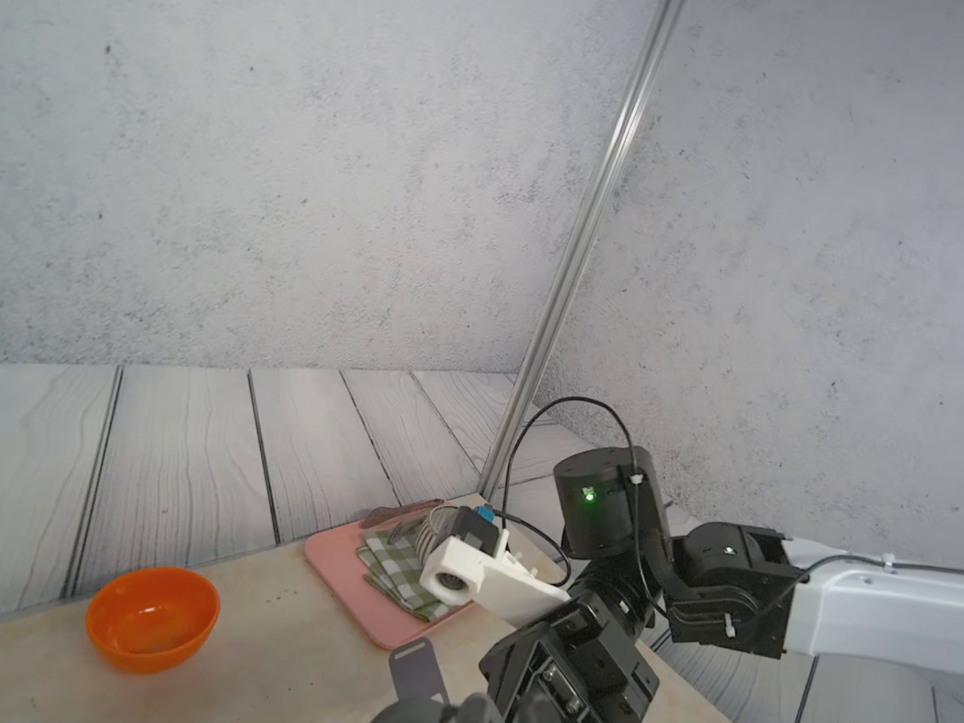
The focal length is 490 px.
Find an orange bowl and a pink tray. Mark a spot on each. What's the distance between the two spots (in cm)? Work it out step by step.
Orange bowl: pixel (154, 613), depth: about 51.7 cm
Pink tray: pixel (330, 549), depth: about 71.2 cm
Gap in the image plane: about 12.4 cm
Depth gap = 71.2 - 51.7 = 19.5 cm
Distance = sqrt(gap in the image plane^2 + depth gap^2) = sqrt(12.4^2 + 19.5^2) = 23.1 cm
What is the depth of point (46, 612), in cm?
49.9
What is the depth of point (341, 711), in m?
0.530
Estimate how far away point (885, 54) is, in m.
0.586
